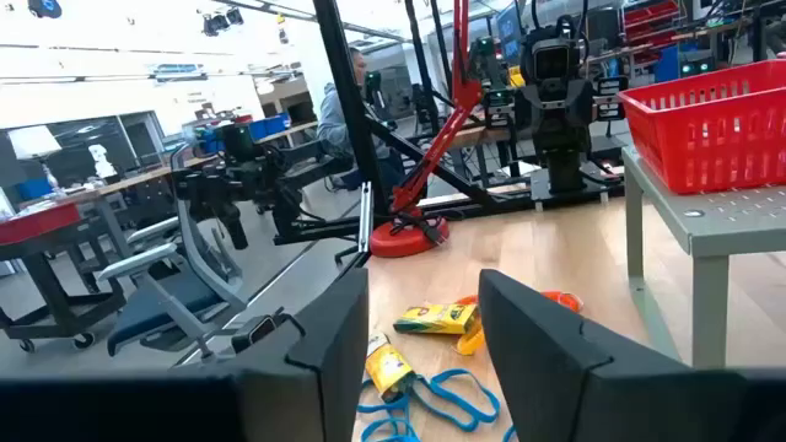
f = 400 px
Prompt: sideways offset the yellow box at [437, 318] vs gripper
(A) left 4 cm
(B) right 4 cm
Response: B

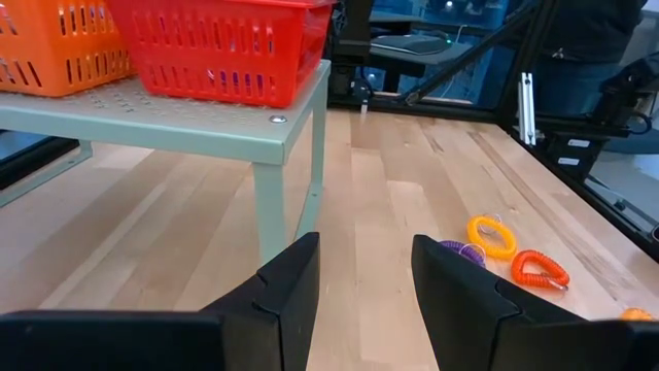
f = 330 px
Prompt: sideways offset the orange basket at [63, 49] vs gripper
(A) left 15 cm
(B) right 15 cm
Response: A

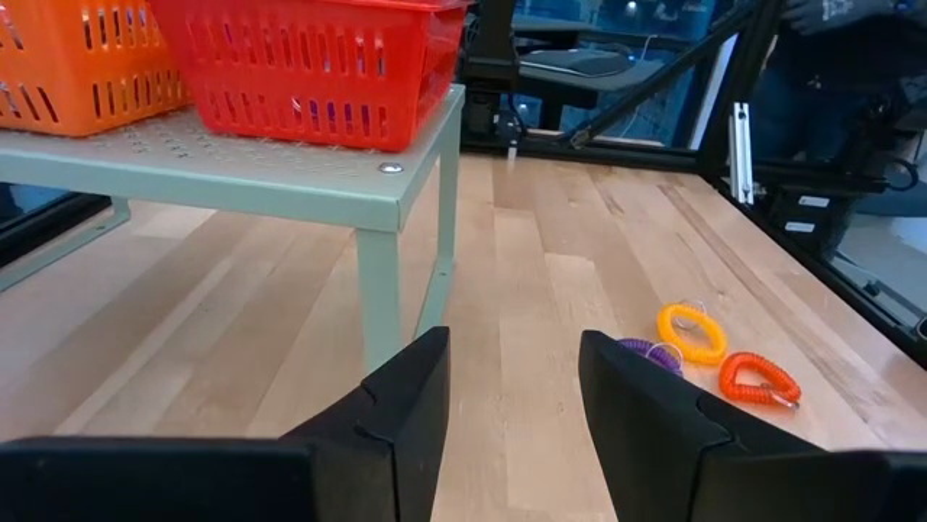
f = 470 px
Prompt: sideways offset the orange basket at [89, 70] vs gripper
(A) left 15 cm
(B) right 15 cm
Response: A

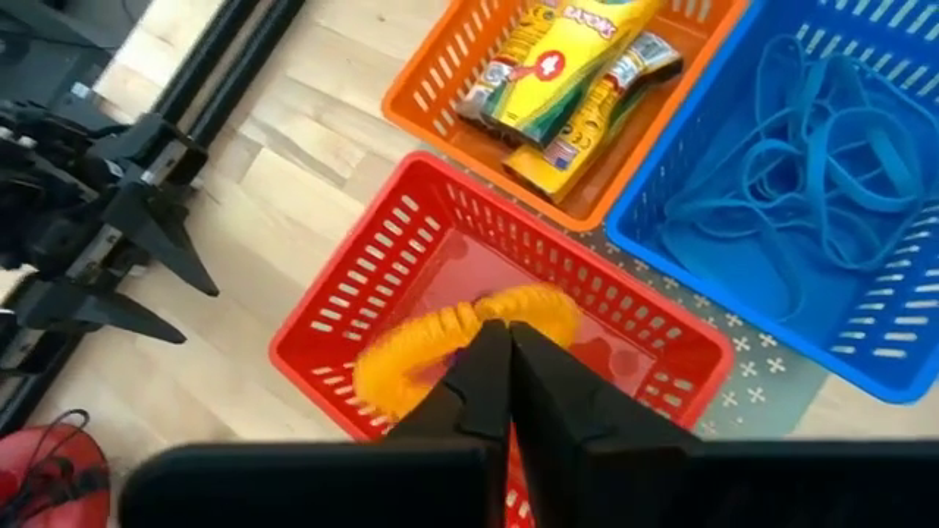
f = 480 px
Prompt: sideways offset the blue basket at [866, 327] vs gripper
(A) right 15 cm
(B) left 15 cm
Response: A

